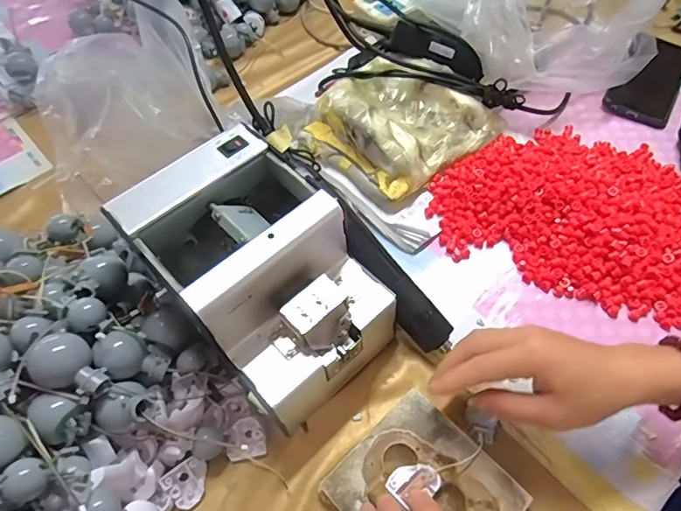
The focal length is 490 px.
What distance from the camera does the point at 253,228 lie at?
0.374m

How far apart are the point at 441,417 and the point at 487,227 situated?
0.691 ft

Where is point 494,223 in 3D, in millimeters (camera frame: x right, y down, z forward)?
(160, -33, 498)

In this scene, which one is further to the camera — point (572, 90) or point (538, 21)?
point (538, 21)

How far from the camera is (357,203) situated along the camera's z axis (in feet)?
1.735

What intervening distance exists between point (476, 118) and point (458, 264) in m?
0.190

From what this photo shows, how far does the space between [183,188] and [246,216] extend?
5.0cm

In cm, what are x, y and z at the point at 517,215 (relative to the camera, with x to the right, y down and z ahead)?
(18.2, -4.1, 49.4)

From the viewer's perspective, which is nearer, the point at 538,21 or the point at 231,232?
the point at 231,232

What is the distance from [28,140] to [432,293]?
56.6cm

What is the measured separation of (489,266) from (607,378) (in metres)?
0.200

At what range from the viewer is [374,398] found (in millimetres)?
415

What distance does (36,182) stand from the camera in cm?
60.6

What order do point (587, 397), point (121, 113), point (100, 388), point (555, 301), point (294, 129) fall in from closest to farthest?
point (587, 397) < point (100, 388) < point (555, 301) < point (121, 113) < point (294, 129)

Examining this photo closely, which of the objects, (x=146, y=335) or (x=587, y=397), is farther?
(x=146, y=335)

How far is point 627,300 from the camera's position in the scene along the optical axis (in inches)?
17.46

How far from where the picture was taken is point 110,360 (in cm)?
36.3

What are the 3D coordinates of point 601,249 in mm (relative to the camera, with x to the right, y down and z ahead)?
(251, -6, 457)

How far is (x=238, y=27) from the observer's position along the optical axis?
0.729 meters

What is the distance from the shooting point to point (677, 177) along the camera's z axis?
0.524m

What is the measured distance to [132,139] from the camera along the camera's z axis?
522 millimetres

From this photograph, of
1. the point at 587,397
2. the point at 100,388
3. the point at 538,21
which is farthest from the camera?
the point at 538,21

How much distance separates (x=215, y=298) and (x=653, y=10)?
615 millimetres
